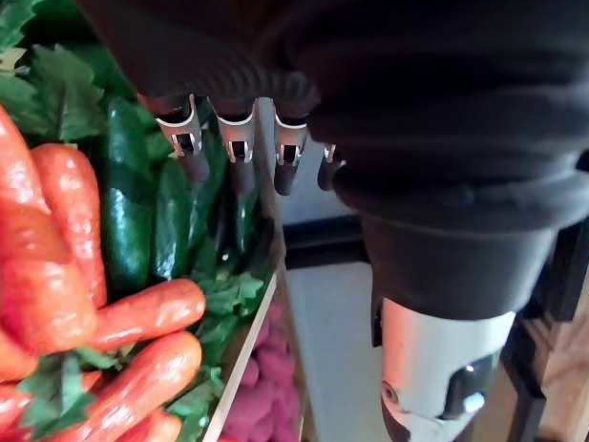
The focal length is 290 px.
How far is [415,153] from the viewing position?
52mm

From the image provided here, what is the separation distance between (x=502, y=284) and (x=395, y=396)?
50 millimetres

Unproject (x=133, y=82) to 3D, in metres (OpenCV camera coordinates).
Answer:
(-0.048, -0.041, 0.088)

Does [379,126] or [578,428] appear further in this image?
[578,428]

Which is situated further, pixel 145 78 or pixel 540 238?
pixel 145 78

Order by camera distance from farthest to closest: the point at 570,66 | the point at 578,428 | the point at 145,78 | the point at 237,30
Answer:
the point at 578,428 > the point at 145,78 > the point at 237,30 > the point at 570,66

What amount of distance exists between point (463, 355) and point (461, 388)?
0.043 feet

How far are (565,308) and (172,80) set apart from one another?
1.406 feet

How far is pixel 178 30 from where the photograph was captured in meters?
0.065

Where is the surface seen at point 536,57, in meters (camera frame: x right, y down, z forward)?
(0.034, -0.023, 0.040)

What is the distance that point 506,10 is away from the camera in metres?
0.038

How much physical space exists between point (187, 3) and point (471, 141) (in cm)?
5.9

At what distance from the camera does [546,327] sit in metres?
0.349

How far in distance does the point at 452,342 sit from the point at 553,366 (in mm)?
434

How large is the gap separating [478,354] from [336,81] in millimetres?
74

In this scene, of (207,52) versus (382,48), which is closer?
(382,48)

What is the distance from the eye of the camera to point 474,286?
62mm

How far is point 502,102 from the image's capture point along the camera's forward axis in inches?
1.70

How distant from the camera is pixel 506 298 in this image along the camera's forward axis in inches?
2.50

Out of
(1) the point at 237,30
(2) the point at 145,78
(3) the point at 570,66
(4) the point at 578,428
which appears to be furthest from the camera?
(4) the point at 578,428

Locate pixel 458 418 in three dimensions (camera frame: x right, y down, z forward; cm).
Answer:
(4.9, 5.9, 8.5)

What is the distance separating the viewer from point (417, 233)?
6.0cm

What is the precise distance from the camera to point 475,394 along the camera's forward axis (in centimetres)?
8.0
